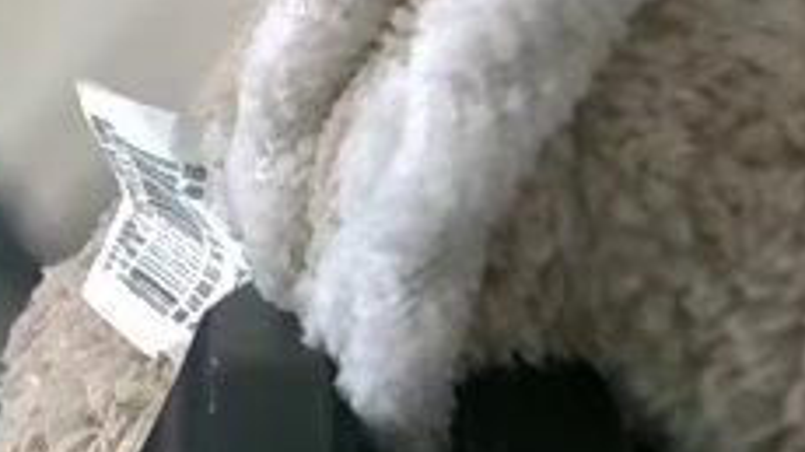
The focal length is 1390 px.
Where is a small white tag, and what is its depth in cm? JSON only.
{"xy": [162, 236], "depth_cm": 11.7}
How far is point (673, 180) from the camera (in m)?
0.069
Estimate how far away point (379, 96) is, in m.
0.071
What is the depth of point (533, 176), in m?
0.070
